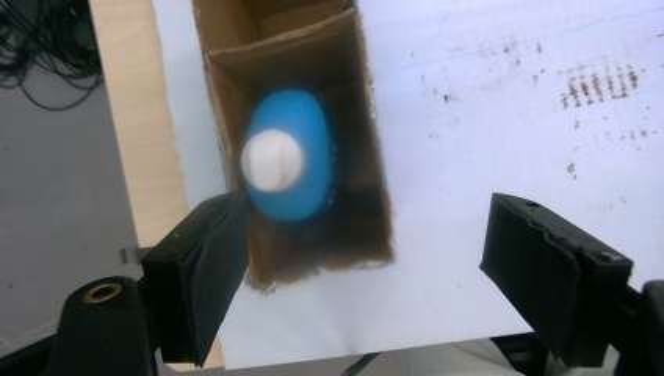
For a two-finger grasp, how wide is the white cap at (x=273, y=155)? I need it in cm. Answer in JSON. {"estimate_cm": 3.1}
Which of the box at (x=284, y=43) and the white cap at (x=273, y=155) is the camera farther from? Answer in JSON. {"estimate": "box"}
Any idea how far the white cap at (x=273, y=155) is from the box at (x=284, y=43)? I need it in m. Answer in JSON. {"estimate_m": 0.081}
